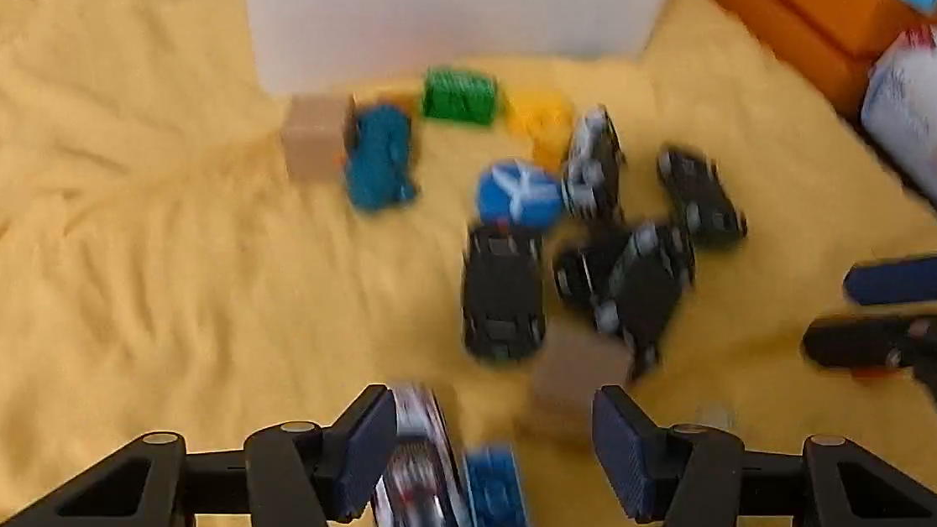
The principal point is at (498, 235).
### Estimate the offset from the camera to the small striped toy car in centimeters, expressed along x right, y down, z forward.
(-2.2, 6.8, 17.3)

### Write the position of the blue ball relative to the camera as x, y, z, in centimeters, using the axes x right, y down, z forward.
(1.1, -3.0, 26.7)

